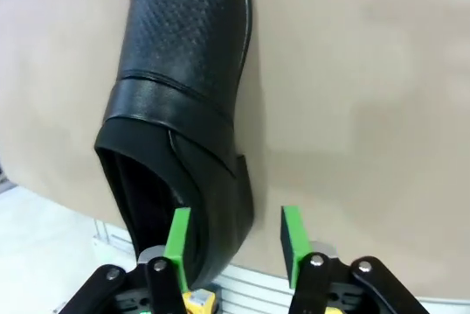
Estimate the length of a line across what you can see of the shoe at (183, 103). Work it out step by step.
Actual span ≈ 7.4 cm
Endpoints: (108, 104), (235, 103)
Span in pixels = √((235 − 108)² + (104 − 103)²) = 127 px
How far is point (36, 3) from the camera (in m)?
0.30
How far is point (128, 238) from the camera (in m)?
0.58
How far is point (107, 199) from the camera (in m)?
0.33
